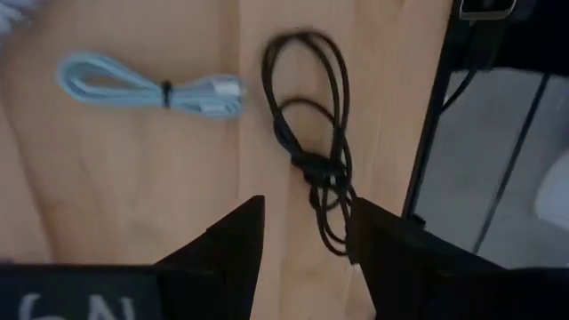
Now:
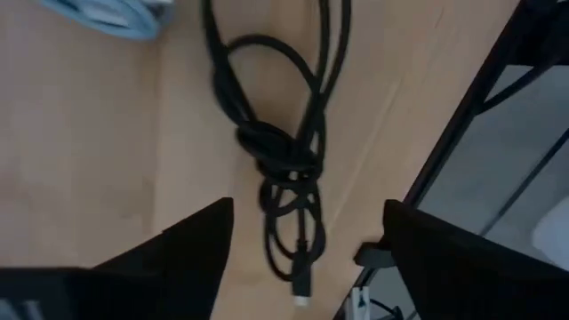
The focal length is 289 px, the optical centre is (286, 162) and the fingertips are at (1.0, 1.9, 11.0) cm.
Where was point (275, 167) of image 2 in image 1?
[319, 176]
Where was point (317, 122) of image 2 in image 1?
[342, 143]
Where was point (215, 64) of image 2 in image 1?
[274, 117]
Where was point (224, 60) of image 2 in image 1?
[279, 113]
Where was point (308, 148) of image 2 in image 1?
[339, 160]
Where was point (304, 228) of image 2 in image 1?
[348, 218]
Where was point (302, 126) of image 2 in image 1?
[333, 147]
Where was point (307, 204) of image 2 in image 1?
[346, 199]
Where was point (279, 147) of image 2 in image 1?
[320, 164]
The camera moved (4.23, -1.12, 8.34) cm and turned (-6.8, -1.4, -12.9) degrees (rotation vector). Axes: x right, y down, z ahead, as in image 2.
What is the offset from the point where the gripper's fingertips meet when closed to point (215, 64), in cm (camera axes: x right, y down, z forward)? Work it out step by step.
Match in image 1: (274, 117)
Lens distortion: small
Without the rotation = (274, 117) rotated by (6.8, 1.4, 12.9) degrees = (295, 81)
Shift in x = 295 - 215 = 80 px
Pixels from centre = 295 - 286 = 9 px
Depth = (focal length · move right - pixels from centre · move ahead) / shift = (289 · 4.23 - 9 · 8.34) / 80 = (1222.47 - 75.06) / 80 = 1147.41 / 80 = 14.3 cm
Right of the camera = (x - centre x) · depth / focal length = (215 - 286) · 14.3 / 289 = -3.5 cm
Down from the camera = (y - centre y) · depth / focal length = (64 - 162) · 14.3 / 289 = -4.8 cm
From the fingertips = (right, down, depth) - fingertips = (-3.5, -4.8, 14.3) - (1.0, 1.9, 11.0) = (-4.5, -6.7, 3.3) cm
Between the fingers? no
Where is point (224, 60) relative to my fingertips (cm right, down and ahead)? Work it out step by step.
Match in image 1: (279, 113)
Lens distortion: small
Without the rotation = (279, 113) rotated by (6.8, 1.4, 12.9) degrees = (301, 78)
Shift in x = 301 - 224 = 77 px
Pixels from centre = 301 - 286 = 15 px
Depth = (focal length · move right - pixels from centre · move ahead) / shift = (289 · 4.23 - 15 · 8.34) / 77 = (1222.47 - 125.1) / 77 = 1097.37 / 77 = 14.3 cm
Right of the camera = (x - centre x) · depth / focal length = (224 - 286) · 14.3 / 289 = -3.1 cm
Down from the camera = (y - centre y) · depth / focal length = (60 - 162) · 14.3 / 289 = -5.0 cm
From the fingertips = (right, down, depth) - fingertips = (-3.1, -5.0, 14.3) - (1.0, 1.9, 11.0) = (-4.1, -6.9, 3.3) cm
Between the fingers? no
